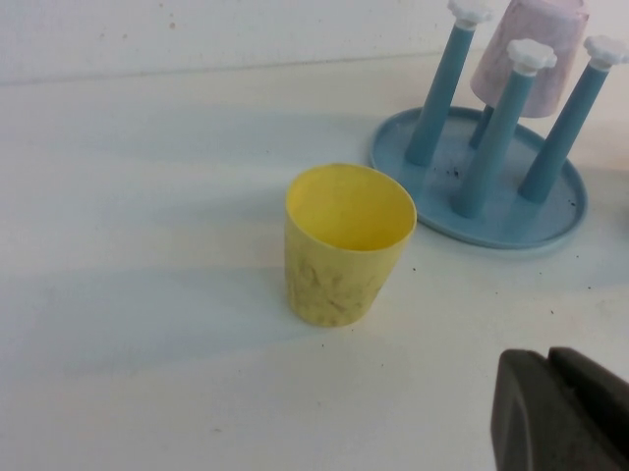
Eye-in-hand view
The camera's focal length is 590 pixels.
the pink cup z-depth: 499mm
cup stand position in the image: (491,221)
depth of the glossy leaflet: Glossy leaflet not found
